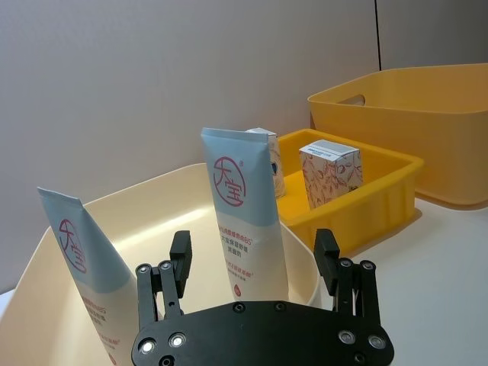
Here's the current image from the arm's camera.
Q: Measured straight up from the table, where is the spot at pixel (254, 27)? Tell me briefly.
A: Its height is 8.8 inches.
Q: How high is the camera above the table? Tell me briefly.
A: It's 9.4 inches up.
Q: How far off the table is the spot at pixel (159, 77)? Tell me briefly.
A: Its height is 7.3 inches.
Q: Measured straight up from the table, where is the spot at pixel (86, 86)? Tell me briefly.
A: It's 7.7 inches up.
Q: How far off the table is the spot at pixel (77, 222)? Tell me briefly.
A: It's 6.0 inches up.
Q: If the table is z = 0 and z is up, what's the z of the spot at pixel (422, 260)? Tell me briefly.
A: Its height is 0.0 inches.
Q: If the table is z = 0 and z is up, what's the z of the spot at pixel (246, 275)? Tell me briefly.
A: It's 2.6 inches up.
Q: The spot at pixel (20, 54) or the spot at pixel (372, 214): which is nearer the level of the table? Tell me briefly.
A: The spot at pixel (372, 214) is lower.
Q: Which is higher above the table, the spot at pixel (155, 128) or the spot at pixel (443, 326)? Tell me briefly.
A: It's the spot at pixel (155, 128).
